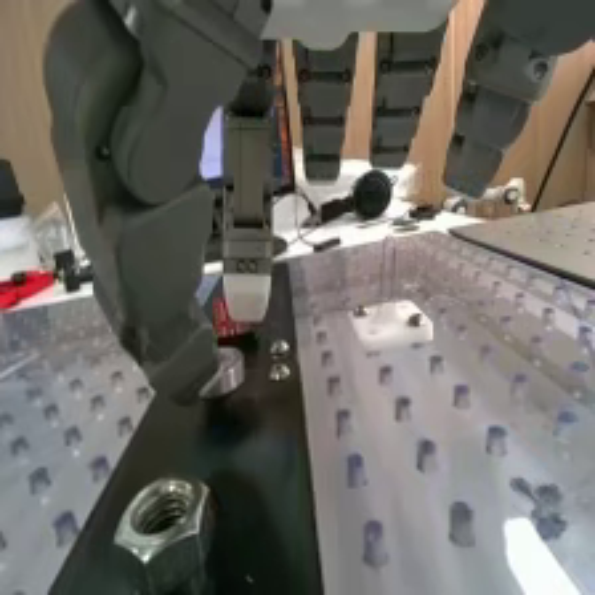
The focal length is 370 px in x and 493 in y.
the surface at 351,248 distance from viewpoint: 412 mm
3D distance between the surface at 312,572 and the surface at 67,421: 152 mm
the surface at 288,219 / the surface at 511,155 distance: 2224 mm
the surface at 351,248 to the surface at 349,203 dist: 663 mm
